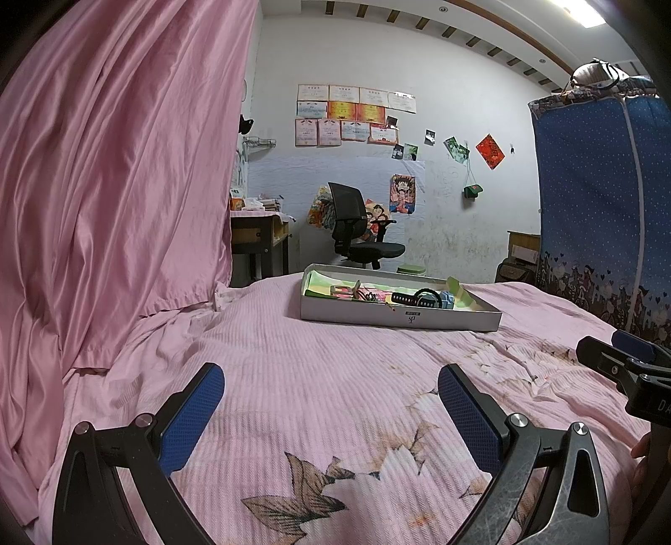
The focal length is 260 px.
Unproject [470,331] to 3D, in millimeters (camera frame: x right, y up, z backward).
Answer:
(222, -63, -366)

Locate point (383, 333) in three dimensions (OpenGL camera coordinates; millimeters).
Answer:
(69, -56, -340)

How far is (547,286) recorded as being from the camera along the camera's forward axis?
1.13m

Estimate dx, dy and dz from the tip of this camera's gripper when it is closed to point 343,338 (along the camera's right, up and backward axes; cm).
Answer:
(1.4, -2.2, -18.3)

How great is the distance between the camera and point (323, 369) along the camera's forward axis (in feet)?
0.76

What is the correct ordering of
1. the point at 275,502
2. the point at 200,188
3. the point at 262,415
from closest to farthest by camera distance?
the point at 275,502 < the point at 262,415 < the point at 200,188

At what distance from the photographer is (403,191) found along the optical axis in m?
2.18

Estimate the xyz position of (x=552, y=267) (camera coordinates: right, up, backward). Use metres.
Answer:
(1.283, 0.143, -1.084)

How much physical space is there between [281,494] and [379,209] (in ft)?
7.61

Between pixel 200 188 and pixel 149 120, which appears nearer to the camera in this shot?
pixel 149 120

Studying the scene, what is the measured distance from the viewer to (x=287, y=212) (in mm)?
2151

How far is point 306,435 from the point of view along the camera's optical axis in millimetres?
143

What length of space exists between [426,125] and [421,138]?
182mm

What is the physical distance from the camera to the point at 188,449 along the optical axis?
6.8 cm

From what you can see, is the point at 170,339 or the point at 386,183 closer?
the point at 170,339

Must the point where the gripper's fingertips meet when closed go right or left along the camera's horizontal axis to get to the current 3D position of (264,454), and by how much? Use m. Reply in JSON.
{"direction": "left", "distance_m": 0.039}

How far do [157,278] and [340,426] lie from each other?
75.4 centimetres

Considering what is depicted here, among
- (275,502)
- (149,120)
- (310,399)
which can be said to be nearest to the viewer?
(275,502)

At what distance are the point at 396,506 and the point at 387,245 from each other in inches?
78.65

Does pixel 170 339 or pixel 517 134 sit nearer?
pixel 170 339

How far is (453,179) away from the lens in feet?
7.15

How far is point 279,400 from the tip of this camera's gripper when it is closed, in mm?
76

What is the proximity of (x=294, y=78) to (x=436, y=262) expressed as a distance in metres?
2.29

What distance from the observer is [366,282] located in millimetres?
599

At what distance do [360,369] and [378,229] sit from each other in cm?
206.6

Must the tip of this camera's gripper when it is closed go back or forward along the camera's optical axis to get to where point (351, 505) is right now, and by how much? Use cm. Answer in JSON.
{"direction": "back", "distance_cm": 3.6}

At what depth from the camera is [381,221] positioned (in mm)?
2146
